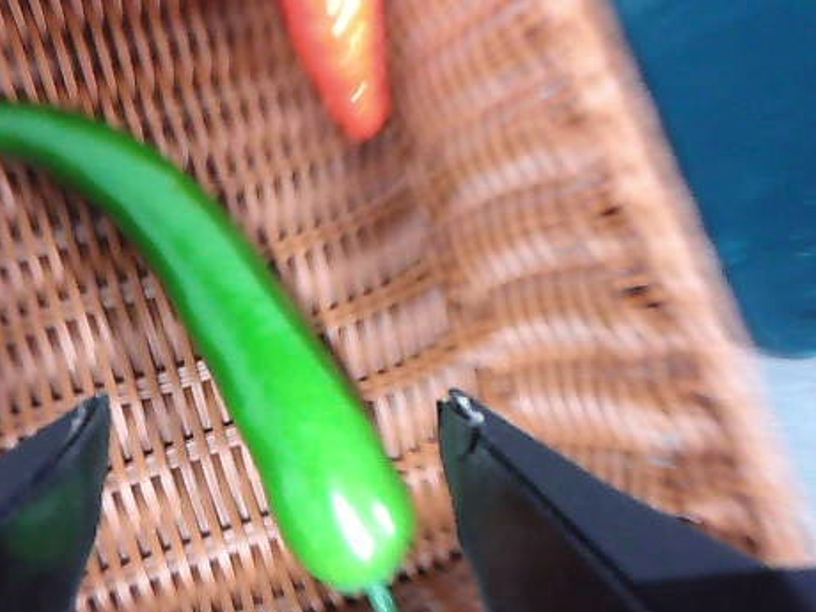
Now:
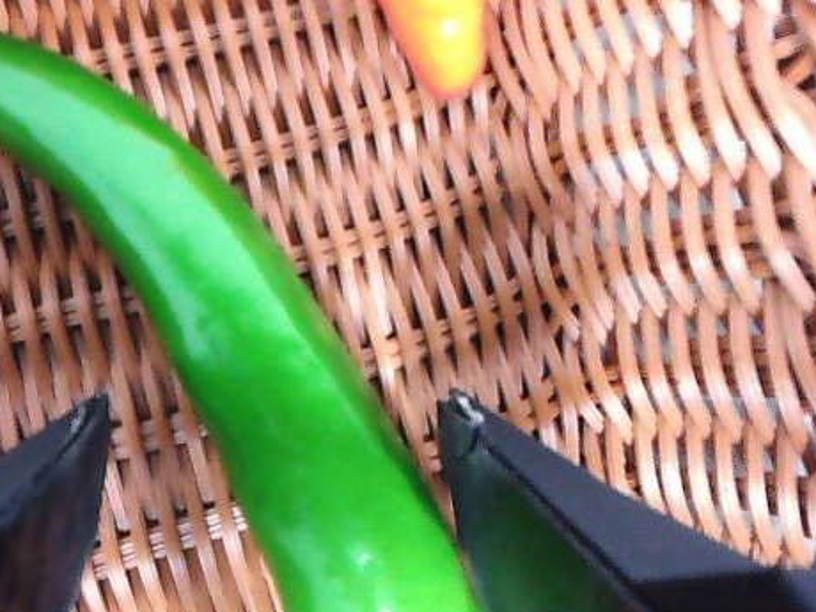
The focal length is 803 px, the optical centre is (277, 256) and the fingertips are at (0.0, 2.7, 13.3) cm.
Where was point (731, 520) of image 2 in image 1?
[577, 418]
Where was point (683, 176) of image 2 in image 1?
[522, 182]
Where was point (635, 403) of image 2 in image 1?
[511, 346]
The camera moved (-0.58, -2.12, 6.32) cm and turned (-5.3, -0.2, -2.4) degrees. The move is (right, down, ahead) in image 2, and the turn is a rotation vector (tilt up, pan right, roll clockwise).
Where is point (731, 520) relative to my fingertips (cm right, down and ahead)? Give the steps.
In image 1: (577, 418)
Lens distortion: small
Corrected for the turn = (577, 418) rotated by (5.3, 0.2, 2.4) degrees = (570, 354)
Shift in y = 354 - 520 = -166 px
Pixels from centre = 354 - 256 = 98 px
Depth = (focal length · move down - pixels from centre · move ahead) / shift = (803 · (-2.12) - 98 · 6.32) / (-166) = (-1702.36 - 619.36) / (-166) = -2321.72 / (-166) = 14.0 cm
Right of the camera = (x - centre x) · depth / focal length = (731 - 277) · 14.0 / 803 = 7.9 cm
Down from the camera = (y - centre y) · depth / focal length = (520 - 256) · 14.0 / 803 = 4.6 cm
From the fingertips = (right, down, depth) - fingertips = (7.9, 4.6, 14.0) - (0.0, 2.7, 13.3) = (7.9, 1.9, 0.7) cm
Between the fingers? no
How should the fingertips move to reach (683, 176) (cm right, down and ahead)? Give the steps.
In image 1: (522, 182)
Lens distortion: small
Corrected for the turn = (522, 182) rotated by (5.3, 0.2, 2.4) degrees = (533, 117)
Shift in x = 533 - 683 = -150 px
Pixels from centre = 533 - 277 = 256 px
Depth = (focal length · move right - pixels from centre · move ahead) / shift = (803 · (-0.58) - 256 · 6.32) / (-150) = (-465.74 - 1617.92) / (-150) = -2083.66 / (-150) = 13.9 cm
Right of the camera = (x - centre x) · depth / focal length = (683 - 277) · 13.9 / 803 = 7.0 cm
Down from the camera = (y - centre y) · depth / focal length = (176 - 256) · 13.9 / 803 = -1.4 cm
From the fingertips = (right, down, depth) - fingertips = (7.0, -1.4, 13.9) - (0.0, 2.7, 13.3) = (7.0, -4.1, 0.6) cm
Between the fingers? no
